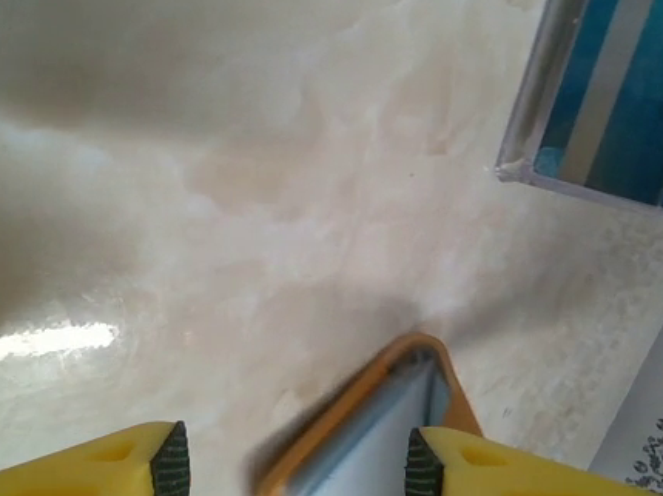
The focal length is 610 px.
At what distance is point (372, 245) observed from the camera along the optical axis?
16.5 cm

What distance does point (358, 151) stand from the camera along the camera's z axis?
0.14 m

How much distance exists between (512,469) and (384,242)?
0.318 feet

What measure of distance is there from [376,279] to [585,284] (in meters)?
0.22

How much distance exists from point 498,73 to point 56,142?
0.13 m

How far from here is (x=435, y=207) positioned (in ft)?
0.60

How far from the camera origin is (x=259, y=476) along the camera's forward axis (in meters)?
0.17

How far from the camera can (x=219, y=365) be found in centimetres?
13.8

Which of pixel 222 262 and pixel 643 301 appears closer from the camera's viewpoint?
pixel 222 262

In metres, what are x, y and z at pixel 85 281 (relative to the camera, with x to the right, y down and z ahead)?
(-0.042, 0.006, 0.101)

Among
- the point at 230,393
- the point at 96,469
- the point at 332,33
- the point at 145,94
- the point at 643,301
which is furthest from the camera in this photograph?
the point at 643,301

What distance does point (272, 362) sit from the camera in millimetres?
153

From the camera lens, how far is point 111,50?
3.42 inches

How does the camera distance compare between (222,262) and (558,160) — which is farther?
(558,160)

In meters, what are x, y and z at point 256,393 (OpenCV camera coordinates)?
(-0.019, 0.037, 0.154)

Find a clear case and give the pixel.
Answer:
(535, 88)

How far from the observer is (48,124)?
0.277ft

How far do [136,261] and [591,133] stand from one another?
14.5cm
